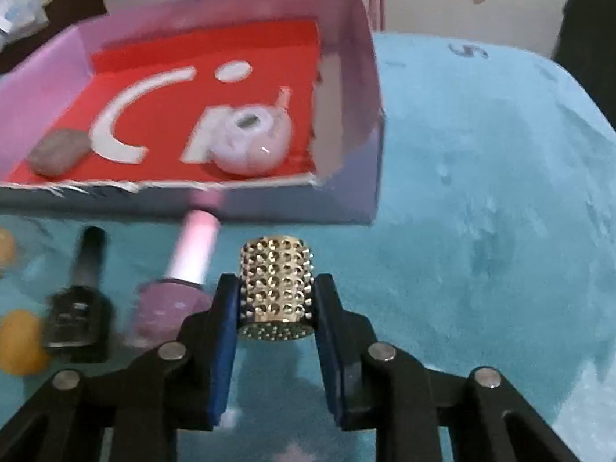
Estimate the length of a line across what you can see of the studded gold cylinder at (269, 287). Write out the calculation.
True size ≈ 2.3 cm
Opposite edges: (241, 288), (311, 287)
Size in the image = √((311 − 241)² + (288 − 287)²) = 70 px
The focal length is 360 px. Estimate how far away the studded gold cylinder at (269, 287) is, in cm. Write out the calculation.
Depth = focal length × true size / size in the image = 360 × 2.3 / 70 = 11.8 cm
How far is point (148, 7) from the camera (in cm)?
31.5
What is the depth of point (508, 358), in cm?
11.8
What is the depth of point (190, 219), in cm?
17.8
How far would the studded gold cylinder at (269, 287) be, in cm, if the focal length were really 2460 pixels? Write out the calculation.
Depth = focal length × true size / size in the image = 2460 × 2.3 / 70 = 80.8 cm
